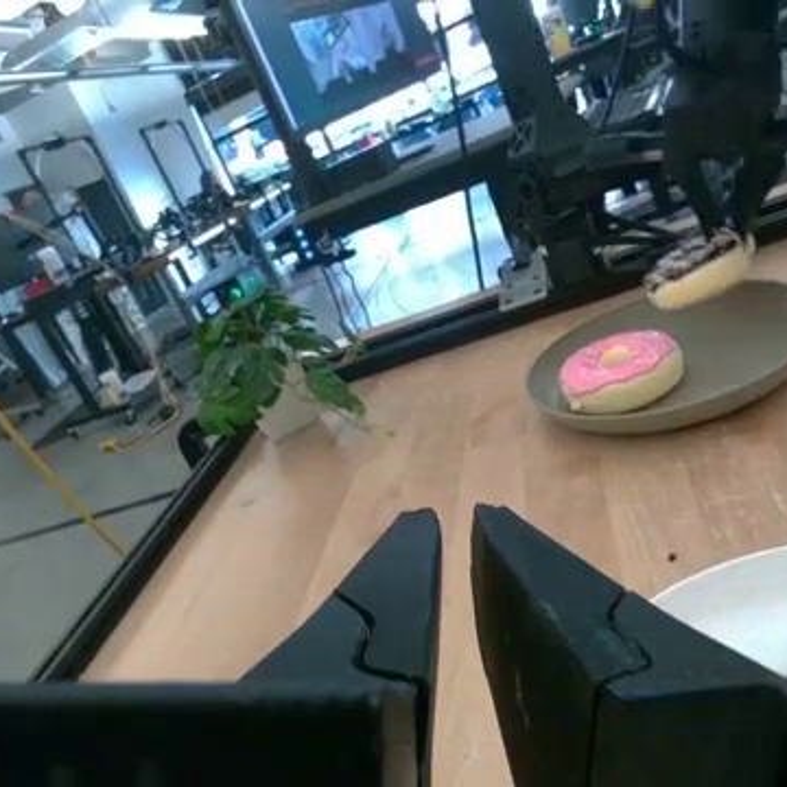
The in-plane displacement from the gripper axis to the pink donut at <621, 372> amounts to 0.146 m right and 0.084 m down.
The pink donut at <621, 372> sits 0.384 m from the gripper's fingertips.
